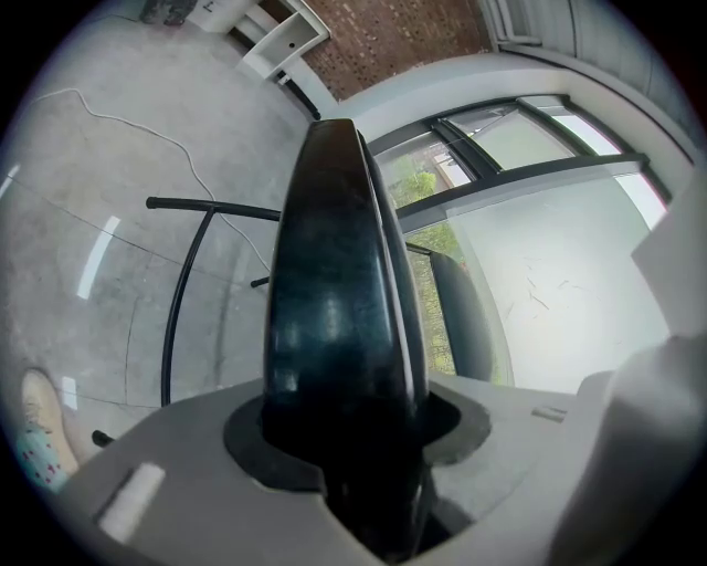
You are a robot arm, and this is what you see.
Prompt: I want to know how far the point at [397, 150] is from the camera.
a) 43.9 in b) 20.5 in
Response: a

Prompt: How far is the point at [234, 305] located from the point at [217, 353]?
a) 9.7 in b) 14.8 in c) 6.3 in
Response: c

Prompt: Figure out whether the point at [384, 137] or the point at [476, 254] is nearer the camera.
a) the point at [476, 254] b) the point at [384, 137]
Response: a

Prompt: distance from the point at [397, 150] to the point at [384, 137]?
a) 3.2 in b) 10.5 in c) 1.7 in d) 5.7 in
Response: d

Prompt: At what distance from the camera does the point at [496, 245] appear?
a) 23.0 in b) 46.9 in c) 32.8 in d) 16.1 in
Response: a

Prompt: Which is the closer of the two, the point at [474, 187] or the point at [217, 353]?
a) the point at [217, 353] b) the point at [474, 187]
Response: a

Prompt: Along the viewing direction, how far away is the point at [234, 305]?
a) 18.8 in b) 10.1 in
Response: a

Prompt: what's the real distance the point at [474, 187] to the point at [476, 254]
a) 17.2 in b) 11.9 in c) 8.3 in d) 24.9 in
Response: b

